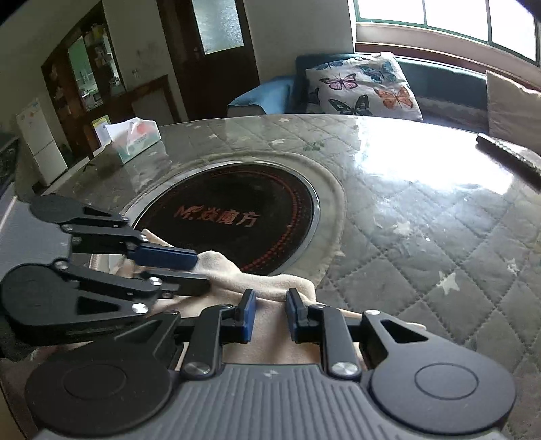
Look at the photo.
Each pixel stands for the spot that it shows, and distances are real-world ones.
The segment joining the point at column 419, row 339 and the point at column 315, row 261 has a length of 15 cm.
Between the point at column 314, row 83 and the point at column 177, row 317, the one closer to the camera is the point at column 177, row 317.
The camera is separated from the point at column 178, row 29 by 170 cm.
The distance from the point at column 177, row 317 to the point at column 178, row 29 is 273 cm.
The distance of the point at column 314, row 83 from the point at column 153, row 339 is about 160 cm.
The camera sees the point at column 419, row 339 at a depth of 7 cm.
Comparing the point at column 153, row 339 with the point at column 315, row 261, the object at greater depth is the point at column 315, row 261.
